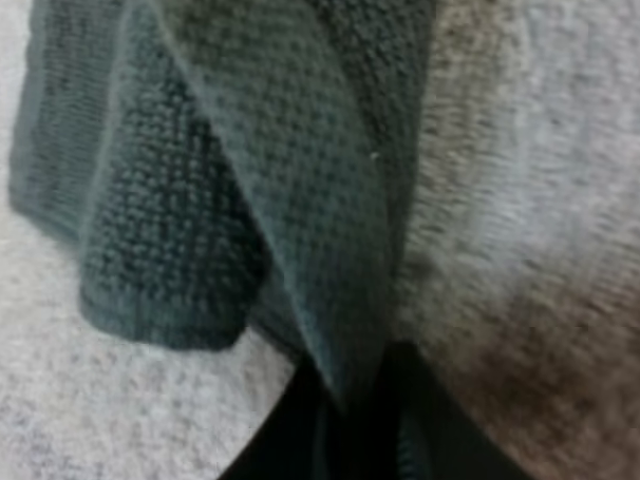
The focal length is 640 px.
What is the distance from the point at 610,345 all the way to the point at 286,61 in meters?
0.068

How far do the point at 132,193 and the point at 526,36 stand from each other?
0.228 ft

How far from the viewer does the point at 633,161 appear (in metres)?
0.097

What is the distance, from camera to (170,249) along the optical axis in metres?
0.107

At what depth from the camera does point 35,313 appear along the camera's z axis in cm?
19.5

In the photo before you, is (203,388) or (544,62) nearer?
(544,62)

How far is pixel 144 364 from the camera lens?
168mm

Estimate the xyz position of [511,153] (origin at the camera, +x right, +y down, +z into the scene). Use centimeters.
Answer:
(3.2, -1.4, 10.7)

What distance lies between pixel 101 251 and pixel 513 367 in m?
0.073

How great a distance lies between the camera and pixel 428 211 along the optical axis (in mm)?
117

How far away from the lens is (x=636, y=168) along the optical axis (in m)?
0.097

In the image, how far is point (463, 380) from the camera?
0.381 feet

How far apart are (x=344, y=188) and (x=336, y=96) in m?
0.015

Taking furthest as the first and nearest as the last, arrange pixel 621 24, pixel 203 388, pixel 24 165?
1. pixel 24 165
2. pixel 203 388
3. pixel 621 24

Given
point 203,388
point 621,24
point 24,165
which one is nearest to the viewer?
point 621,24

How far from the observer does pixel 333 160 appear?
10.6 centimetres

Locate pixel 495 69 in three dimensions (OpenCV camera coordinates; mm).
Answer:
(29, -28, 108)

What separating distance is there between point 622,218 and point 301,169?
0.164 feet

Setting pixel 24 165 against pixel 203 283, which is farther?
pixel 24 165

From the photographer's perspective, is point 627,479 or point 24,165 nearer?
point 627,479

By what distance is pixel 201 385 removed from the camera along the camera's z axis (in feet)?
0.514

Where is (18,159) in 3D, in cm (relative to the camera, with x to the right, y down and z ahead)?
(-9.8, -2.6, 21.2)

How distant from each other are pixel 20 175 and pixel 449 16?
15.6 cm
